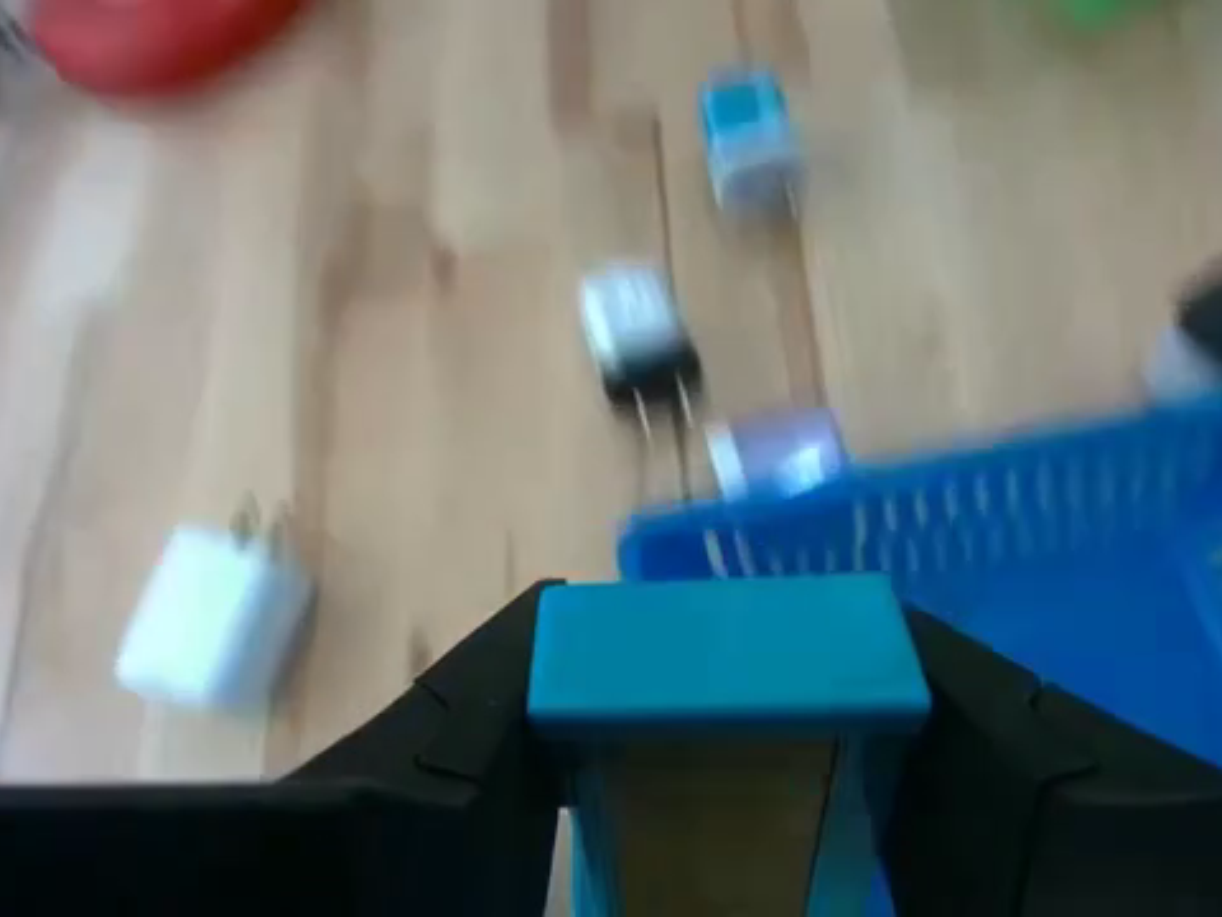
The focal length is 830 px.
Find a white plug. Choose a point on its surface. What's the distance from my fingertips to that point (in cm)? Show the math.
Where the fingertips would meet: at (710, 610), depth ≈ 11.0 cm
White plug: at (222, 607), depth ≈ 22.8 cm
Ahead = object depth - fingertip depth = 22.8 - 11.0 = 11.8 cm
Right of the fingertips ≈ -12.4 cm
Down from the fingertips ≈ 2.0 cm
Total distance = √(ahead² + right² + down²) = √(11.8² + (-12.4)² + 2.0²) = 17.2 cm
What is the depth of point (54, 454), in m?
0.298
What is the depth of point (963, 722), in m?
0.070
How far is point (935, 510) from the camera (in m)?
0.189
